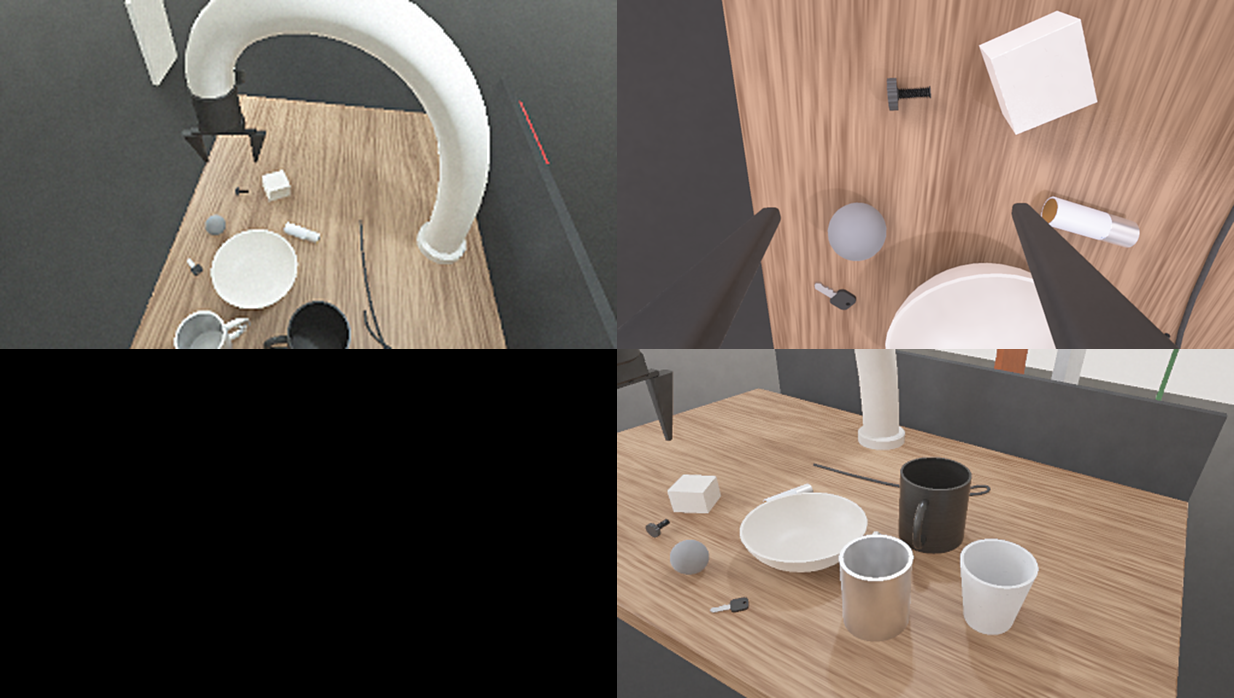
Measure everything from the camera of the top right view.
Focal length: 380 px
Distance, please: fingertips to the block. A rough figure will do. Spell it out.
eleven centimetres
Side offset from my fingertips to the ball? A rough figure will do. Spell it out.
left by three centimetres
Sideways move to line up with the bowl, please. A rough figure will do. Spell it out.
right by five centimetres
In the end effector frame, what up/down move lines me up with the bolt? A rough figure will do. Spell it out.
up by one centimetre
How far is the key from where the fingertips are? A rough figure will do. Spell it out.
twenty-one centimetres
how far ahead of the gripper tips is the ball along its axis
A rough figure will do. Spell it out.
eight centimetres
